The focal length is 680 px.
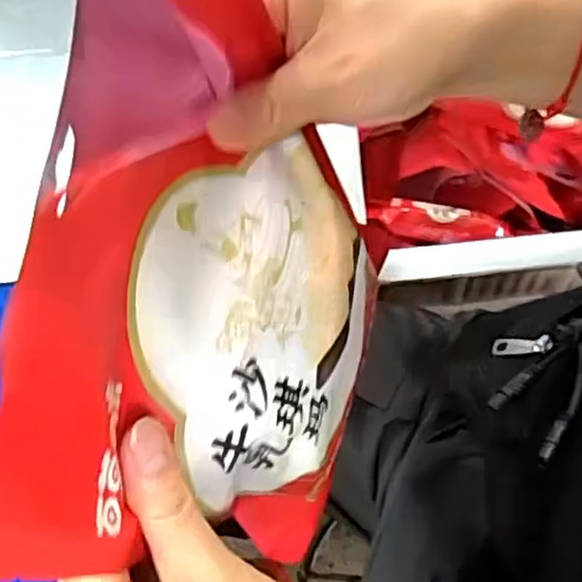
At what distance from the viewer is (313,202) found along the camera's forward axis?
0.279 metres

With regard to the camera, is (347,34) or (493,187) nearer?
(347,34)

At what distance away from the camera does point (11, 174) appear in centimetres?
64.2

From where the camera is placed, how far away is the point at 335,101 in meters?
0.264

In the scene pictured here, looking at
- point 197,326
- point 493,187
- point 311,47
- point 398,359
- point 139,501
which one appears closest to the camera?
point 139,501

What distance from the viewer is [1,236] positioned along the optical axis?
64.7 centimetres

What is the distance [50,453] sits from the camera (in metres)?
0.164

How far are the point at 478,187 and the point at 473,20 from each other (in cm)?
36.5

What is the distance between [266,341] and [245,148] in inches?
2.79

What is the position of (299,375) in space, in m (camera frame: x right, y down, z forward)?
(0.003, 0.034, 0.268)

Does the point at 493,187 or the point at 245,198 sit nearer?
the point at 245,198

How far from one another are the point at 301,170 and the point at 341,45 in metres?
0.047

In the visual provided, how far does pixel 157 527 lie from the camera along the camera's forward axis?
209 millimetres

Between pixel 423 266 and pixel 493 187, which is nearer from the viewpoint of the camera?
pixel 423 266

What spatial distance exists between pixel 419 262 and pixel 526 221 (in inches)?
9.52

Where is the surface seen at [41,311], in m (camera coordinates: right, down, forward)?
(-0.061, 0.005, 0.162)

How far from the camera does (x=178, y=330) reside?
22.7 centimetres

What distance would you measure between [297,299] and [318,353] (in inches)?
1.08

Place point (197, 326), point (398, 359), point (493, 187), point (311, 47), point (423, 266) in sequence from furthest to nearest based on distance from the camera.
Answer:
point (493, 187) > point (398, 359) > point (423, 266) > point (311, 47) > point (197, 326)

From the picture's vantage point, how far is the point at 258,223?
0.837ft

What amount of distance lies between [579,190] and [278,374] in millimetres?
533

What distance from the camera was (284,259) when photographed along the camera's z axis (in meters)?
0.263

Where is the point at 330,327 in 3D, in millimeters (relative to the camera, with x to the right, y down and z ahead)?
(16, 16, 286)
